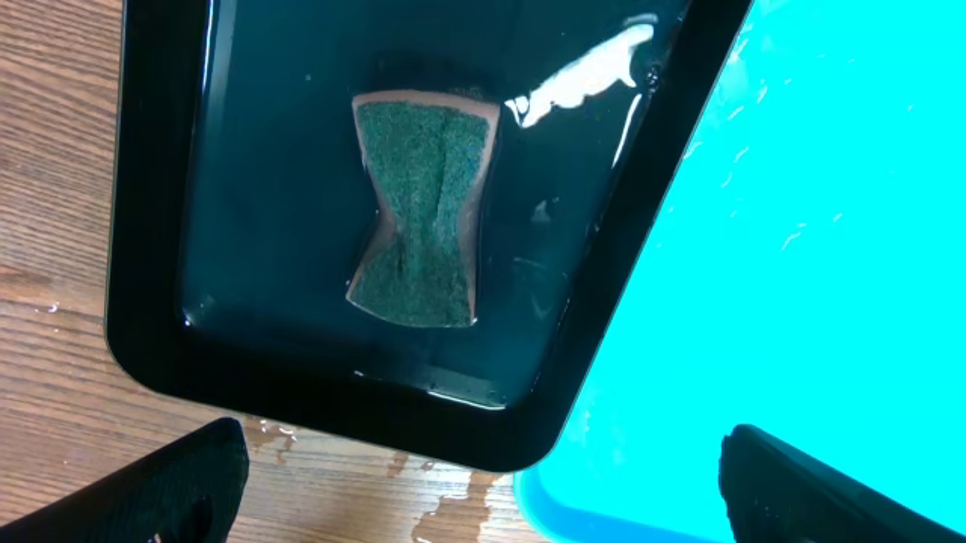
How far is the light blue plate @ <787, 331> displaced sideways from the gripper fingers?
14.7 centimetres right
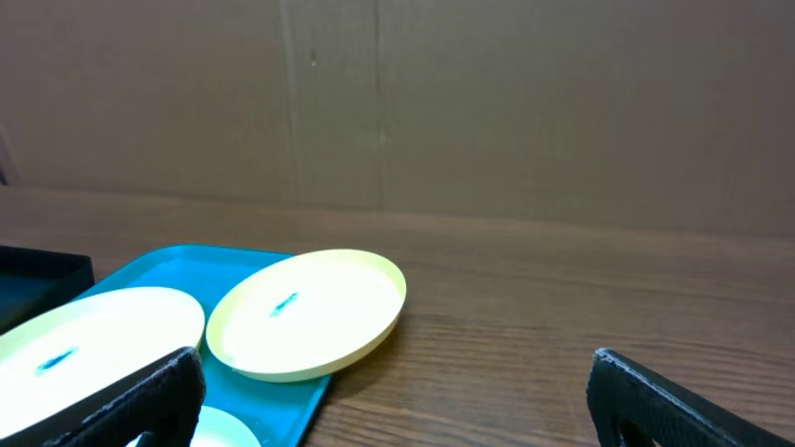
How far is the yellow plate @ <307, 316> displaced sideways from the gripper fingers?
8.7 centimetres left
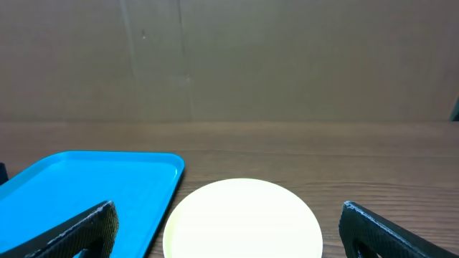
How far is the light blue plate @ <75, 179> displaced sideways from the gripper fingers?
27.4 centimetres left
